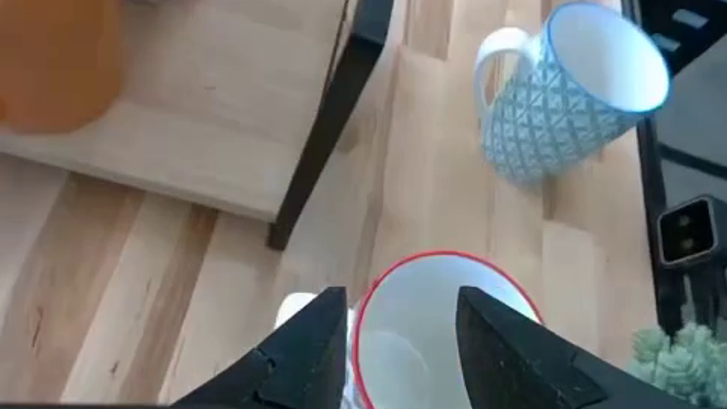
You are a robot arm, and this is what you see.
farther from lens, the spot at pixel (450, 32) or the spot at pixel (122, 328): the spot at pixel (450, 32)
farther one between the spot at pixel (441, 110) and the spot at pixel (290, 329): the spot at pixel (441, 110)
the spot at pixel (239, 77) observed depth: 29 cm
